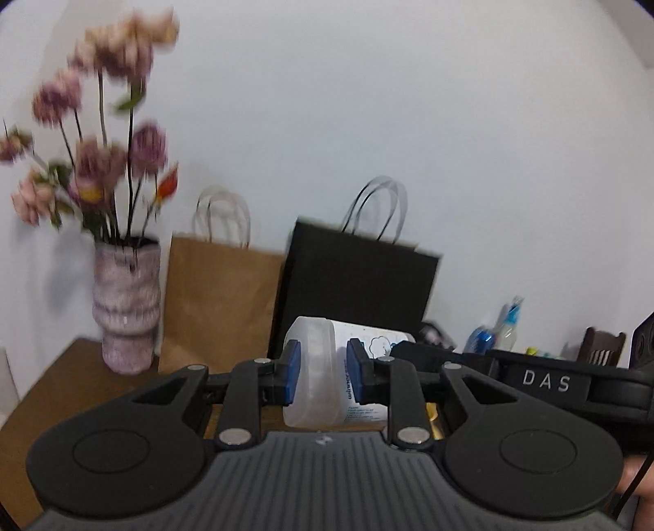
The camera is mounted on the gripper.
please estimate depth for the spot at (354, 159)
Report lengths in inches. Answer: 21.6 inches
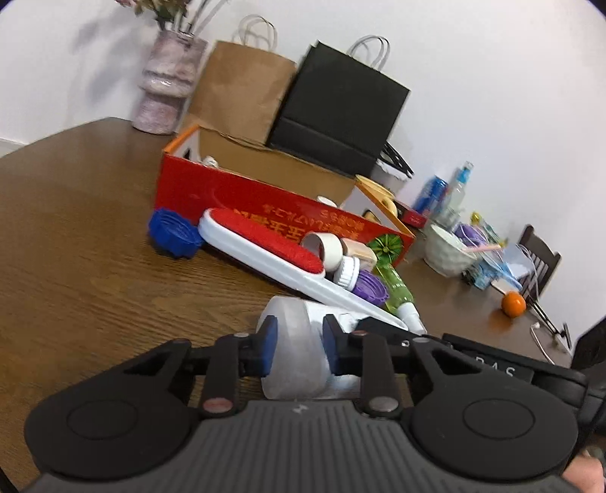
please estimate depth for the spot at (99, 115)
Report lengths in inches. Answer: 22.2 inches
